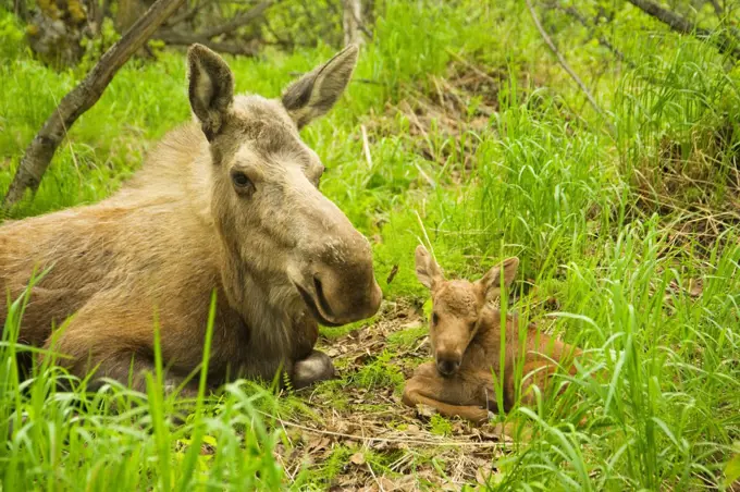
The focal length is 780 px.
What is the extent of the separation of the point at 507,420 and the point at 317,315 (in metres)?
1.19

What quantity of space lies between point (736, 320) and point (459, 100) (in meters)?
5.13

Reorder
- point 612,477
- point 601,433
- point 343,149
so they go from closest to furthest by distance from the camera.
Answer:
point 612,477 → point 601,433 → point 343,149

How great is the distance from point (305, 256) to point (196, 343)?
86 centimetres

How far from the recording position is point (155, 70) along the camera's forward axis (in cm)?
968

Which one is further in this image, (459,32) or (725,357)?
(459,32)

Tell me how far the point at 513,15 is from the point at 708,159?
4.47 m

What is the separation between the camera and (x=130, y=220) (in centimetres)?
493

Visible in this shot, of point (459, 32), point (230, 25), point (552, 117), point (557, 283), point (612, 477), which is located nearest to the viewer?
point (612, 477)

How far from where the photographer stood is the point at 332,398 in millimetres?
4543

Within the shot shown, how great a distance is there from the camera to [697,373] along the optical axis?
12.5 feet

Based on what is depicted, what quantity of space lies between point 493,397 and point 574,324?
2.02 feet

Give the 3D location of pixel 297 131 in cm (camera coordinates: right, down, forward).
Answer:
(-45, -71, 483)

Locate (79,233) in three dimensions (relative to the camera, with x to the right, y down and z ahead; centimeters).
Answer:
(-181, -8, 489)

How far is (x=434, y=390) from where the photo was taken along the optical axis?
440 cm

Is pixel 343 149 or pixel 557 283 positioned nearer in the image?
pixel 557 283

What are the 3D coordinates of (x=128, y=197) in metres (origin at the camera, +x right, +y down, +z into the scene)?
(-1.63, -0.33, 5.29)

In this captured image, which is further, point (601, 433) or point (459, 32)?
point (459, 32)

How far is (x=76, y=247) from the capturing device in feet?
15.8

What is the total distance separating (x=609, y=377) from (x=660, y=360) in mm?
233

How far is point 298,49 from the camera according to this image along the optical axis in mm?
11398

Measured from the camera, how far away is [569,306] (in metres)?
4.40

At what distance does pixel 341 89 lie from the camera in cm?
512
